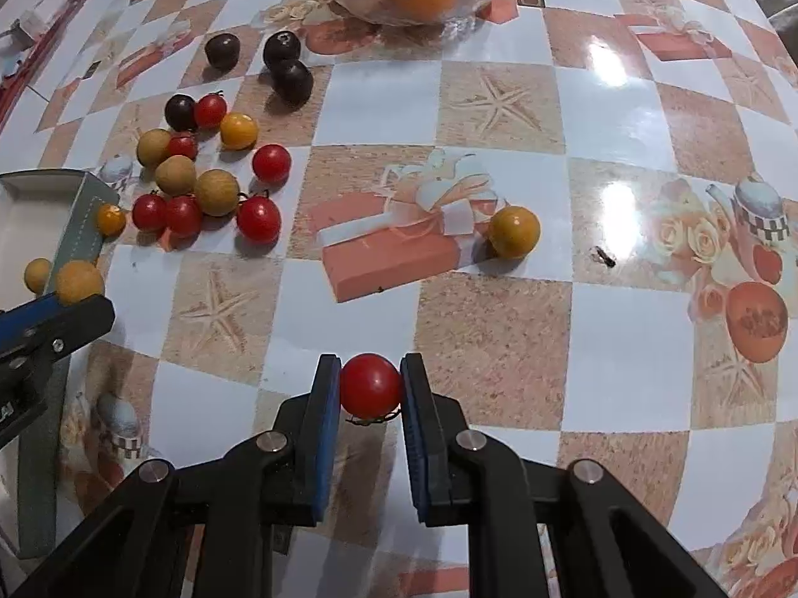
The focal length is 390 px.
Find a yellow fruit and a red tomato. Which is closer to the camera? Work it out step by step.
Yellow fruit: pixel (512, 233), depth ≈ 14.7 cm
Red tomato: pixel (368, 381), depth ≈ 10.6 cm
Depths: 10.6 < 14.7
Closer to the camera: red tomato
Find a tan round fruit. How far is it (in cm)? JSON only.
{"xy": [217, 190], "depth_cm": 18.5}
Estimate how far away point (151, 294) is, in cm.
20.1
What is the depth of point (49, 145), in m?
0.294
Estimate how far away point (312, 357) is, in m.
0.169
